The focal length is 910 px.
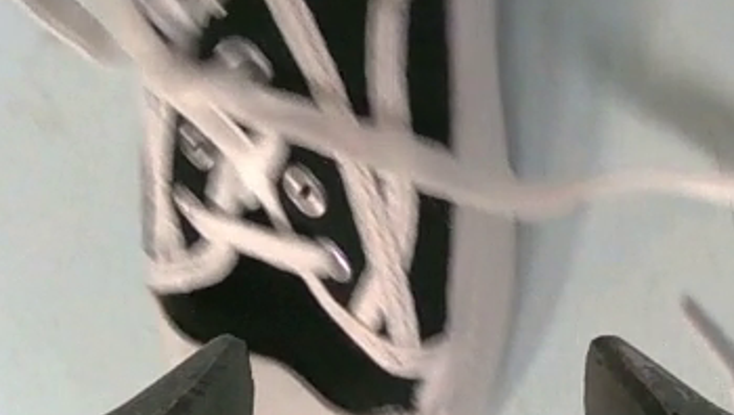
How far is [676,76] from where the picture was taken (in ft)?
0.624

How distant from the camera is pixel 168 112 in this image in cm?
19.7

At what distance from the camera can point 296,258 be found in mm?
193

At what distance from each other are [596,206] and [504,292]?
0.030 meters

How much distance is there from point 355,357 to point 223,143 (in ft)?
0.181

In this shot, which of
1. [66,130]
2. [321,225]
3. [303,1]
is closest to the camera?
[303,1]

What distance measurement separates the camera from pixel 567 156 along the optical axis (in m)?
0.206

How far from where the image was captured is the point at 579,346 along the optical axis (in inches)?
8.39

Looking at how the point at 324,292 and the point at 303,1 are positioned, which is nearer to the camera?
the point at 303,1

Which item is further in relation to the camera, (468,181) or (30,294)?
(30,294)

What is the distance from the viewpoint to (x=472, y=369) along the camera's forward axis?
0.688ft

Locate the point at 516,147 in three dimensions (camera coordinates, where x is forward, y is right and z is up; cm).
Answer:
(21.2, 3.6, 1.4)

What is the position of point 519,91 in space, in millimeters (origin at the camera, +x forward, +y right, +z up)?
(210, 36, 27)

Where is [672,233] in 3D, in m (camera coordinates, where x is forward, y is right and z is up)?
(0.197, 0.068, -0.006)

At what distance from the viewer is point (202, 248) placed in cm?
20.8

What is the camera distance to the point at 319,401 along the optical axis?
208 millimetres

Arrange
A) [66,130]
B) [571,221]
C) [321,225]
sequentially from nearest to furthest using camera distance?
[321,225]
[571,221]
[66,130]

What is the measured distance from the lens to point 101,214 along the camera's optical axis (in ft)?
0.948

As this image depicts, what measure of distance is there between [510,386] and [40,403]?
0.182 m

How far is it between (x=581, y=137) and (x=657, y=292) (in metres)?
0.039

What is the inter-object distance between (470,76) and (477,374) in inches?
2.73

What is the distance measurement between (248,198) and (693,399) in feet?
0.358

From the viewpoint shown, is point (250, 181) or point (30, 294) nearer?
point (250, 181)
